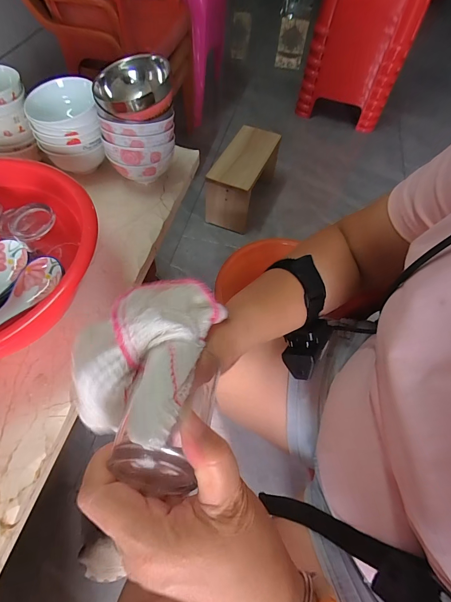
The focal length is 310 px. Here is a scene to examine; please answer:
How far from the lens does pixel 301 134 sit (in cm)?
139.1

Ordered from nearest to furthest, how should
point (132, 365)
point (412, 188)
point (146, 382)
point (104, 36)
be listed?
point (146, 382)
point (132, 365)
point (412, 188)
point (104, 36)

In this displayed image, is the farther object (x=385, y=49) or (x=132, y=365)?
(x=385, y=49)

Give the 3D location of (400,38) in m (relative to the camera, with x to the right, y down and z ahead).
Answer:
(0.629, -0.950, 1.158)

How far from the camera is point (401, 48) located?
46.94 inches

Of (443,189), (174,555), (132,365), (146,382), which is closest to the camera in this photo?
(174,555)

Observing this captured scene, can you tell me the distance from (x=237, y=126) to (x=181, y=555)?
165.9 cm

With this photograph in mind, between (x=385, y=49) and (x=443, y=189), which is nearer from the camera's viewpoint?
(x=443, y=189)

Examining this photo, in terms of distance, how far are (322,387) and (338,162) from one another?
1203mm

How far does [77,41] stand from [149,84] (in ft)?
1.90

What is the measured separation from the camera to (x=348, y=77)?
1.38 metres

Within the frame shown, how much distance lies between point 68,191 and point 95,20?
77.2cm

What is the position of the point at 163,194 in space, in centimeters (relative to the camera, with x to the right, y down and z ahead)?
(-10.6, -17.8, 52.2)

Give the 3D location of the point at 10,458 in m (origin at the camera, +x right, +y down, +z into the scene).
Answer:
(-0.223, 0.162, 0.315)

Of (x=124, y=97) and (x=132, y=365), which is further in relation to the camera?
(x=124, y=97)

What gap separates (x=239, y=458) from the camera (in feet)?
2.45

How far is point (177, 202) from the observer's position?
528mm

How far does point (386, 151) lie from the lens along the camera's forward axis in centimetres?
143.0

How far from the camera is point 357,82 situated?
140.8 cm

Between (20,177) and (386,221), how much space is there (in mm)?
454

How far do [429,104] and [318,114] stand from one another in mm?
668

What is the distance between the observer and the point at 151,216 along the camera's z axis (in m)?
0.50

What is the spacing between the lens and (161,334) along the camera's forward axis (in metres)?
0.20
